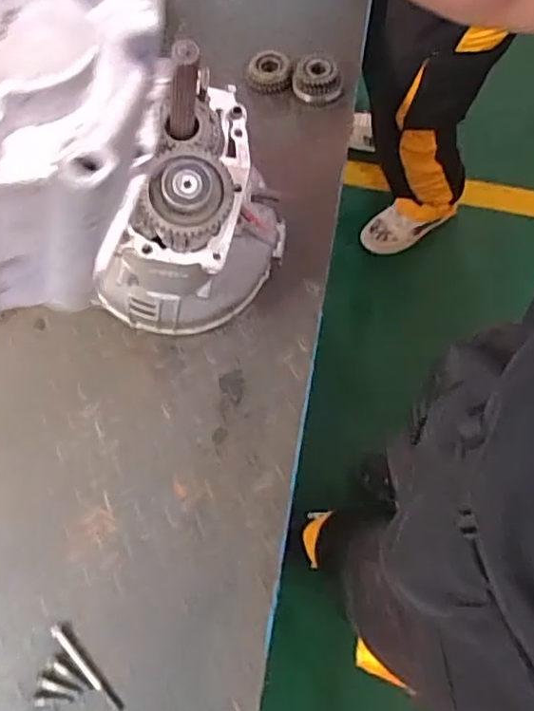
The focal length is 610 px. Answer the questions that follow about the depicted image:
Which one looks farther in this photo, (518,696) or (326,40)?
(326,40)

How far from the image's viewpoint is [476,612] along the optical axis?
1.566 ft

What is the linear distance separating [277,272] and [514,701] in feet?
1.776

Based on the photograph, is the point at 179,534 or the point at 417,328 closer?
the point at 179,534

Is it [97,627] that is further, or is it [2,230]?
[97,627]

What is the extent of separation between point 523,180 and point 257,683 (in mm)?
1488

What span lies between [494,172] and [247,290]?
48.59 inches

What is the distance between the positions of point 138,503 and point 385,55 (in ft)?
2.934

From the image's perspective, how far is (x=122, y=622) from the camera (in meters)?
0.742

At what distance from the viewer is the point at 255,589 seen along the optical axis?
0.753 meters

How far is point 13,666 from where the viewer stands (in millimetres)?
726

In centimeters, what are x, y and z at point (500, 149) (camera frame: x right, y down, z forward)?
(63.3, -58.6, 165.8)

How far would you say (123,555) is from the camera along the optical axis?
763 millimetres

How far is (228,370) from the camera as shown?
2.683 feet

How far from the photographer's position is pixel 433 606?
1.678ft

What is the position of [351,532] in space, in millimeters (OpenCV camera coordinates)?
(139, 282, 1175)

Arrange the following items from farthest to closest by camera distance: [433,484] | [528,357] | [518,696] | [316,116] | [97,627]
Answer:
[316,116]
[97,627]
[433,484]
[518,696]
[528,357]

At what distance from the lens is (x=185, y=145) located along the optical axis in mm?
470

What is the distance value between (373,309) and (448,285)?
0.683 ft

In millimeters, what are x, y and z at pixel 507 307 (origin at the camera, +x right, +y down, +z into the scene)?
(583, -148, 1571)

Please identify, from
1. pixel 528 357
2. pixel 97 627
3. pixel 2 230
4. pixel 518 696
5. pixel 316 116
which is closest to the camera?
pixel 2 230

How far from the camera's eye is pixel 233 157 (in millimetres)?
554

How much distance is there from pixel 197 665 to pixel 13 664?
0.654 feet
